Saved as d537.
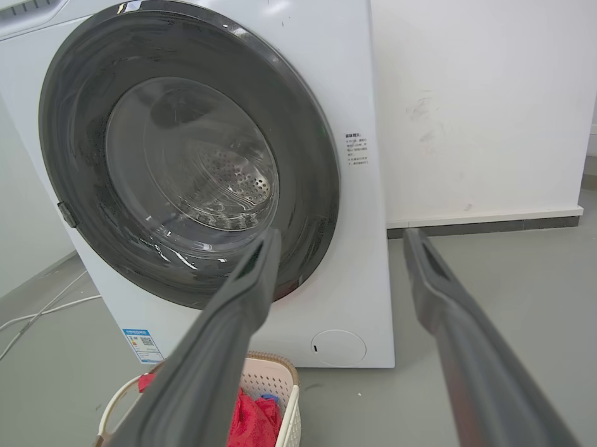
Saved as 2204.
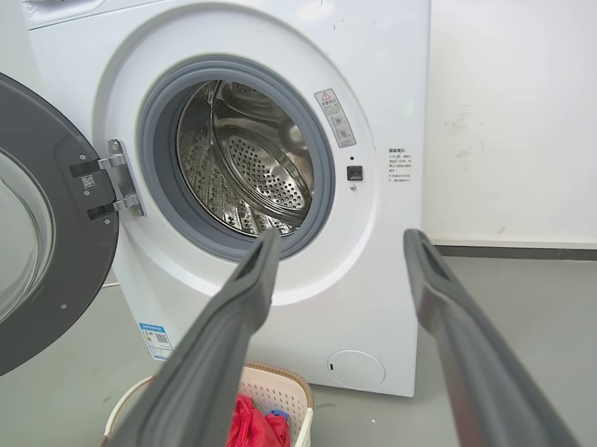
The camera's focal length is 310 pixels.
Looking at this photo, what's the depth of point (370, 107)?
15.3 inches.
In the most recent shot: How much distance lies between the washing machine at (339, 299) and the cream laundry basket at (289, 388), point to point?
7.3 inches.
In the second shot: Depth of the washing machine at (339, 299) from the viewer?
21.1 inches.
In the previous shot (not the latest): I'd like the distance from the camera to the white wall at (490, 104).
34.4 inches.
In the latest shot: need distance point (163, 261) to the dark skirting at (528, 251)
42.4 inches.
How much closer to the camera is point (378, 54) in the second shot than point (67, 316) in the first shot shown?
30.5 inches.
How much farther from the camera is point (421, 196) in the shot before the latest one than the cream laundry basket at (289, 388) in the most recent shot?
19.7 inches.
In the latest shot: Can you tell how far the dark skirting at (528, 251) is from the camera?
37.8 inches.
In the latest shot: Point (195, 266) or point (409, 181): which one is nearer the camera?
Point (409, 181).
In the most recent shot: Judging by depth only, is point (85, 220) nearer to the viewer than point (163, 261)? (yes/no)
Yes.
